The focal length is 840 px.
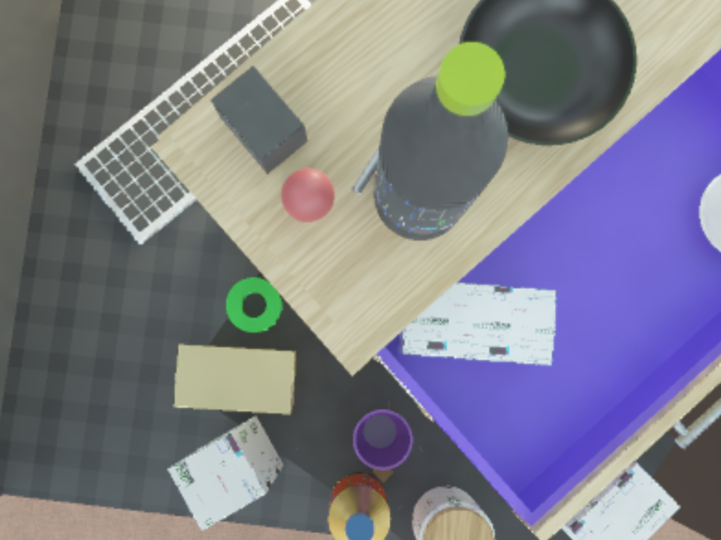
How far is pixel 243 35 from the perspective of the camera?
3.479 ft

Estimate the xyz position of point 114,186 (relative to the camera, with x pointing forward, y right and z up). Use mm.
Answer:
(1040, -305, 104)

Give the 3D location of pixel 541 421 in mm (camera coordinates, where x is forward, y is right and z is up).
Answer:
(784, 169, -142)

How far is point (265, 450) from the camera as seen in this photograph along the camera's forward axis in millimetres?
954

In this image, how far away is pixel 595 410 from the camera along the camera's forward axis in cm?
78.5

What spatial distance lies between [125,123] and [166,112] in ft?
0.174

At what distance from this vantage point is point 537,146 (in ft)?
2.278

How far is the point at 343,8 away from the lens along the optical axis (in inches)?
27.73

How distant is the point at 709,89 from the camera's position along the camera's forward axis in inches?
32.12

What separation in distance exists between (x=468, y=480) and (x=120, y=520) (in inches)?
41.80

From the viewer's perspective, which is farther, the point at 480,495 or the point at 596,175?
the point at 480,495

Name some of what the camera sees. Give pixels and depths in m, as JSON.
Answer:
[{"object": "ball", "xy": [308, 195], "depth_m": 0.646}, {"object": "bowl", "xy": [556, 56], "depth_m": 0.698}, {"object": "jar", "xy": [453, 533], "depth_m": 0.889}, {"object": "box", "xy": [620, 517], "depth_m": 0.857}]

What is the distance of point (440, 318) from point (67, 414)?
550 millimetres

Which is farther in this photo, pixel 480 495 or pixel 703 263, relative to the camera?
pixel 480 495

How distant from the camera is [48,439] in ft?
3.367

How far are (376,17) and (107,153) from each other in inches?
18.79

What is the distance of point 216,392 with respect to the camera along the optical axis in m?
1.002
